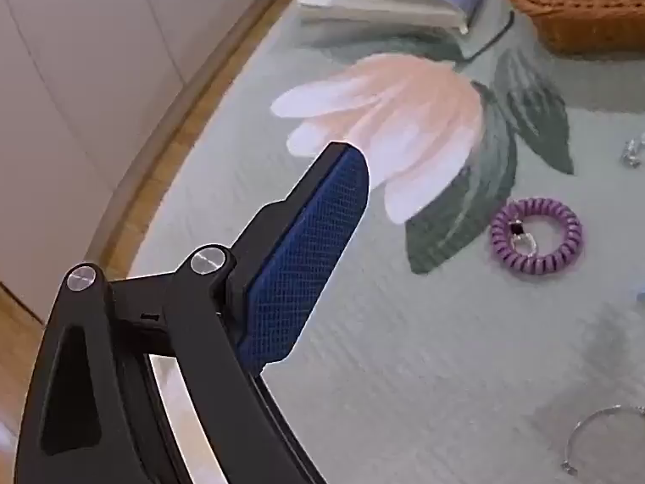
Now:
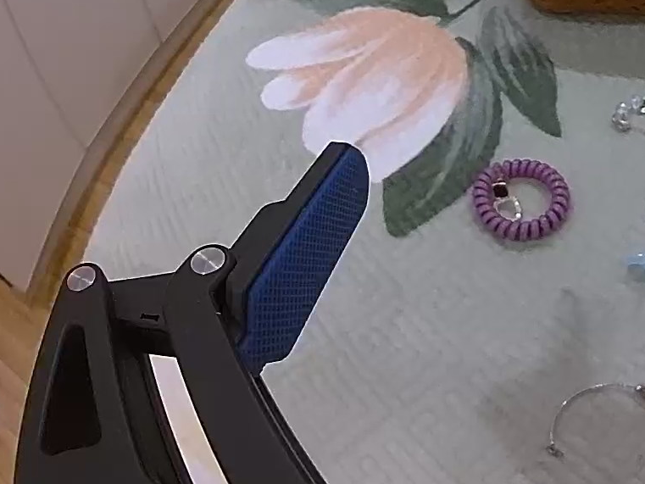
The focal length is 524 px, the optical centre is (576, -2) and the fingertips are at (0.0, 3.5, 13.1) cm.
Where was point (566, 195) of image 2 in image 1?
[578, 230]
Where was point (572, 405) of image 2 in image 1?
[585, 426]
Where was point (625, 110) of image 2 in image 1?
[634, 146]
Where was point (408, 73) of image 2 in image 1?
[427, 118]
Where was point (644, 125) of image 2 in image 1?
out of view
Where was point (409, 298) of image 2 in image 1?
[433, 331]
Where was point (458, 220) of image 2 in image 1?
[477, 257]
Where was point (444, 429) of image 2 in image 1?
[467, 451]
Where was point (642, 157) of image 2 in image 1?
out of view
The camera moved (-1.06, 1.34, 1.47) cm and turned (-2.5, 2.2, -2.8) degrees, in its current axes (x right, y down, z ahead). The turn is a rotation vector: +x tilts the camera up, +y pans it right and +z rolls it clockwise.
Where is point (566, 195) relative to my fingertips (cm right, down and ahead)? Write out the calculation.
Same point in image 1: (578, 230)
Lens distortion: significant, but it mostly cancels in the depth
Corrected for the turn = (578, 230) rotated by (2.5, -2.2, 2.8) degrees = (547, 203)
Disparity in x = 547 − 566 = -19 px
Pixels from centre = 547 − 576 = -29 px
Depth = (focal length × move right − pixels from centre × move ahead) ÷ disparity = (524 × (-1.06) − (-29) × 1.47) ÷ (-19) = (-555.44 − (-42.63)) ÷ (-19) = -512.81 ÷ (-19) = 27.0 cm
Right of the camera ≈ -0.5 cm
Down from the camera ≈ 10.6 cm
From the fingertips = (right, down, depth) − fingertips = (-0.5, 10.6, 27.0) − (0.0, 3.5, 13.1) = (-0.5, 7.1, 13.9) cm
Would the fingertips close on that exact spot? no
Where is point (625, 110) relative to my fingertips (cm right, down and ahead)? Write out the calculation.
Same point in image 1: (634, 146)
Lens distortion: small
Corrected for the turn = (634, 146) rotated by (2.5, -2.2, 2.8) degrees = (607, 123)
Disparity in x = 607 − 625 = -18 px
Pixels from centre = 607 − 576 = 31 px
Depth = (focal length × move right − pixels from centre × move ahead) ÷ disparity = (524 × (-1.06) − 31 × 1.47) ÷ (-18) = (-555.44 − 45.57) ÷ (-18) = -601.01 ÷ (-18) = 33.4 cm
Right of the camera ≈ 3.1 cm
Down from the camera ≈ 7.3 cm
From the fingertips = (right, down, depth) − fingertips = (3.1, 7.3, 33.4) − (0.0, 3.5, 13.1) = (3.1, 3.8, 20.3) cm
Would the fingertips close on that exact spot? no
